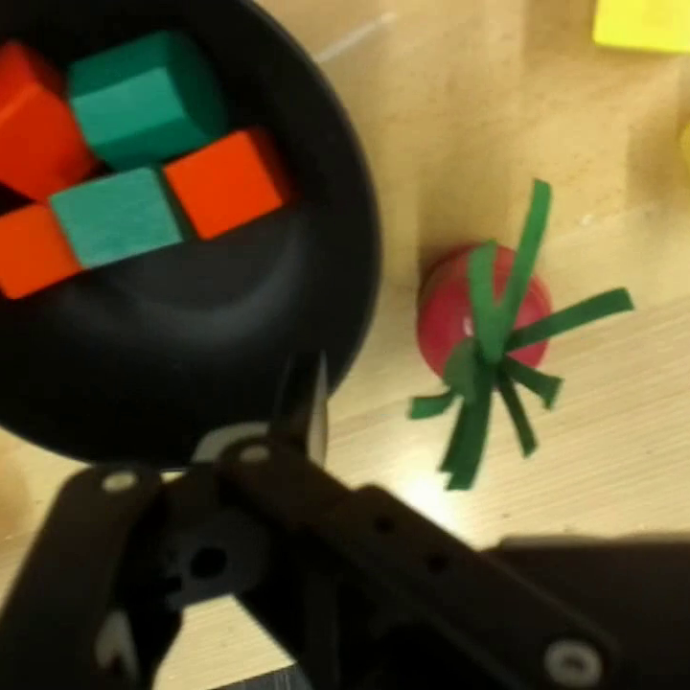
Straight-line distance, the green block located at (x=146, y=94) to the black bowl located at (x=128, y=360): 12.1 centimeters.
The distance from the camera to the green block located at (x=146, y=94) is 21.9 centimeters.
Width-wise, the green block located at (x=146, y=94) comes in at 4.7 centimeters.
